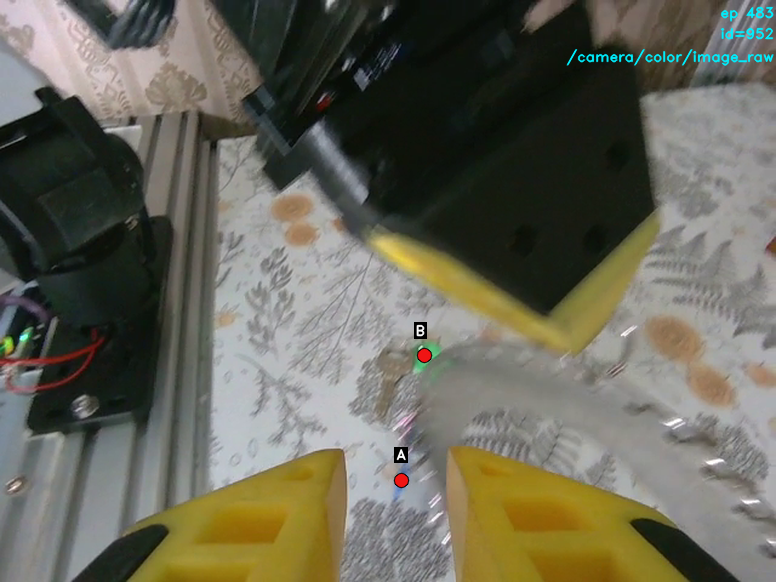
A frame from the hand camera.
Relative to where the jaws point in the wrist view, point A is 14 cm down.
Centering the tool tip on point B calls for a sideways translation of 2 cm right.
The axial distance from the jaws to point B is 21 cm.
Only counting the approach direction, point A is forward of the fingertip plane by 13 cm.
